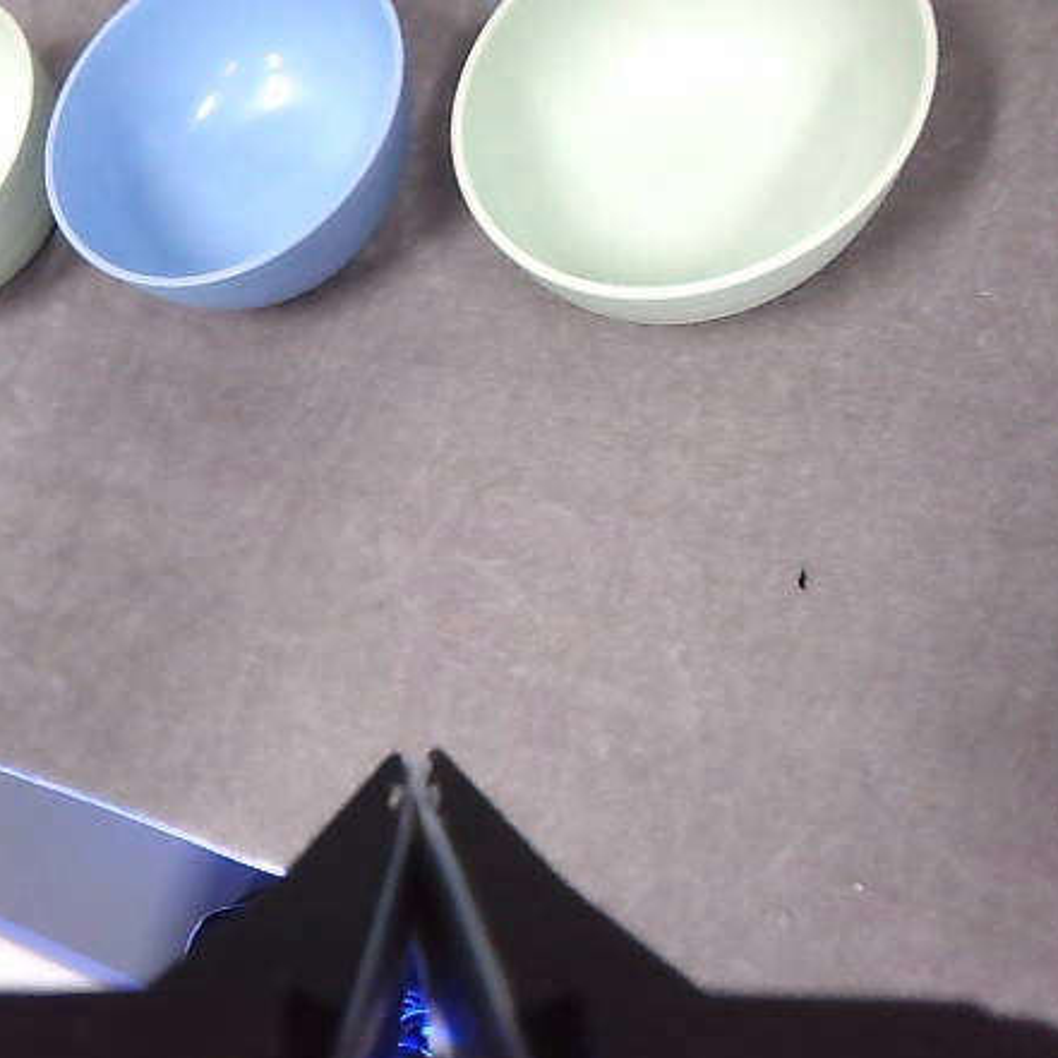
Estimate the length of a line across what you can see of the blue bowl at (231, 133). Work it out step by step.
Real size ≈ 13.1 cm
Opposite edges: (46, 153), (404, 153)
Size in pixels = 404 - 46 = 358 px
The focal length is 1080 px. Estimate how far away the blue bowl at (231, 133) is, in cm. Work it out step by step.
Distance from the camera = focal length × real size / size in pixels = 1080 × 13.1 / 358 = 39.5 cm
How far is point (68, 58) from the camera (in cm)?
48.9
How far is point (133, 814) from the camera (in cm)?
36.9
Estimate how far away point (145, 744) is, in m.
0.374
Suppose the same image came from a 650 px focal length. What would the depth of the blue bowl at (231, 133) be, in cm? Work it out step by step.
Distance from the camera = focal length × real size / size in pixels = 650 × 13.1 / 358 = 23.8 cm
